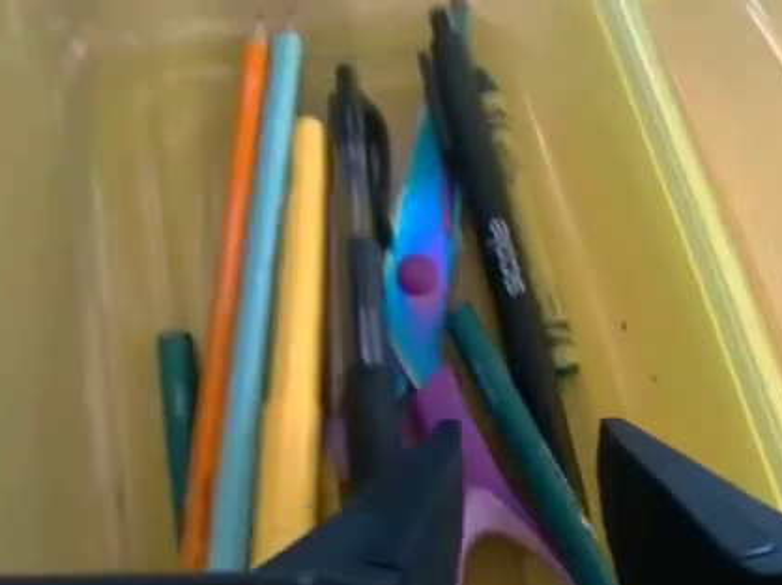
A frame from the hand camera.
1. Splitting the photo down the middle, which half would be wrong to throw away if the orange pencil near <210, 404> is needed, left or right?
left
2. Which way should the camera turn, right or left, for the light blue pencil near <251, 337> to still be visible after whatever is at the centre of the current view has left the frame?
left
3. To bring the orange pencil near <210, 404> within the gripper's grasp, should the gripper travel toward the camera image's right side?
no
